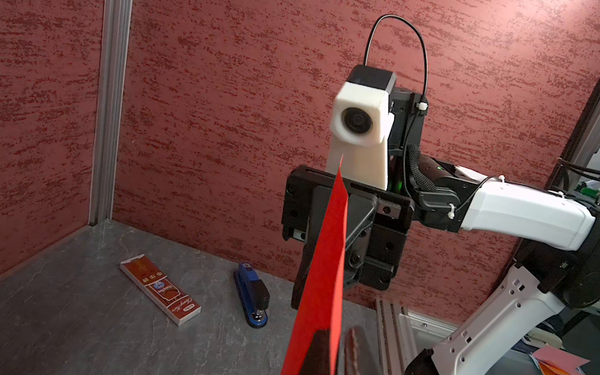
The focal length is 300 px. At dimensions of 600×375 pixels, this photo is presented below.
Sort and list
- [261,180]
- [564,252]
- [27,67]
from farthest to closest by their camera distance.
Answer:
[261,180]
[27,67]
[564,252]

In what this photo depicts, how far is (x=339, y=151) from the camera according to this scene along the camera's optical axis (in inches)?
8.74

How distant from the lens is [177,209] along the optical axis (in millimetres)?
817

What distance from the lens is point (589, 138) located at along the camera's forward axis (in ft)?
1.866

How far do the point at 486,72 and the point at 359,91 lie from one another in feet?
1.877

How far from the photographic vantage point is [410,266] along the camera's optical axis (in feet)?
2.502

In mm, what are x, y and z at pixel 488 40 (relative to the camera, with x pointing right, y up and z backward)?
(395, 288, -574)

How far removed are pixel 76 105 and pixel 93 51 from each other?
109 millimetres

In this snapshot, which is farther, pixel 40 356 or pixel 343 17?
pixel 343 17

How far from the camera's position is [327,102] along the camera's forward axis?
0.670 meters

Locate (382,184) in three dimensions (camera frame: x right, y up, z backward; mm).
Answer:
(66, 3, -232)

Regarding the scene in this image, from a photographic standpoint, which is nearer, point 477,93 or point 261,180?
point 477,93

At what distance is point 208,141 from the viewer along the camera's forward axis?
746 mm

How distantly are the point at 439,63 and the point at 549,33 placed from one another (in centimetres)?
22.9

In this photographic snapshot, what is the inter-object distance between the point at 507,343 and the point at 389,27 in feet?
1.850

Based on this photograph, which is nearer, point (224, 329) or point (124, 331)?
point (124, 331)

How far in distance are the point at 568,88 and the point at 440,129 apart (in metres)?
0.280

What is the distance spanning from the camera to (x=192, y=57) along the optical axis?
69.1 cm

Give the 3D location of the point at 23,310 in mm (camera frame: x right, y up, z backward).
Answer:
(-445, -185, -575)

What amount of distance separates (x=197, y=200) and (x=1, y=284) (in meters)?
0.348

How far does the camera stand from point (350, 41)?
0.622m

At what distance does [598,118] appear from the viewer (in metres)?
0.554

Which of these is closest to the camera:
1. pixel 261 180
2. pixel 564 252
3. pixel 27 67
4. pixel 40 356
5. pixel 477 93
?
pixel 564 252
